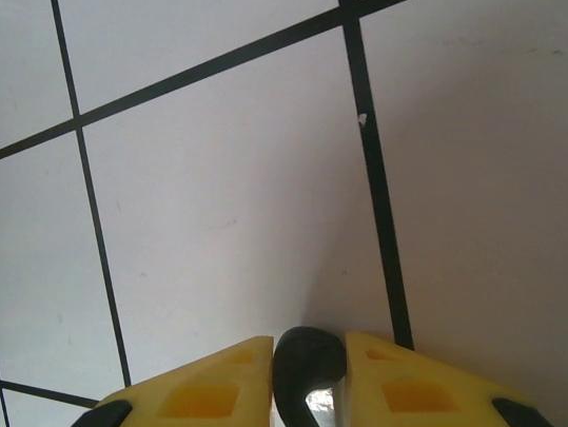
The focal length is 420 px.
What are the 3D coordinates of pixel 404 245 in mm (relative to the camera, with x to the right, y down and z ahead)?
(25, 6, 85)

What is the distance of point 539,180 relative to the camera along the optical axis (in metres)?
0.070

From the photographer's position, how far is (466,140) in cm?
7.5

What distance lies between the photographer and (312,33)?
0.089 metres

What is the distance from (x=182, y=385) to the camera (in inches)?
2.79

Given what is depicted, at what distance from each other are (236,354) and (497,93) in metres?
0.068

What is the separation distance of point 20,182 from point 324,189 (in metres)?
0.133

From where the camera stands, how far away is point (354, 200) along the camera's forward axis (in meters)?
0.089

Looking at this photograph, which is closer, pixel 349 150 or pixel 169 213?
pixel 349 150

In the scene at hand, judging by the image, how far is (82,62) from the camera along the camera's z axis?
0.134 metres

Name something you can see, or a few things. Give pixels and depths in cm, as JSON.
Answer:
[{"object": "black bud", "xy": [307, 361], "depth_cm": 9.1}]

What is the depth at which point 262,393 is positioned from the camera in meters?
0.067

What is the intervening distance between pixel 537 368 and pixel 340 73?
0.225 feet

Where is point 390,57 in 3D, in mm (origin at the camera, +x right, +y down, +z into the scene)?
(21, -31, 81)

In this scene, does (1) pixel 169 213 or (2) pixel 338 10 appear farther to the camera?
(1) pixel 169 213

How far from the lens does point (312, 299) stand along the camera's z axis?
0.324 ft

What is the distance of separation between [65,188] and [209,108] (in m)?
0.073

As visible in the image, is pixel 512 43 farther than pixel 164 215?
No
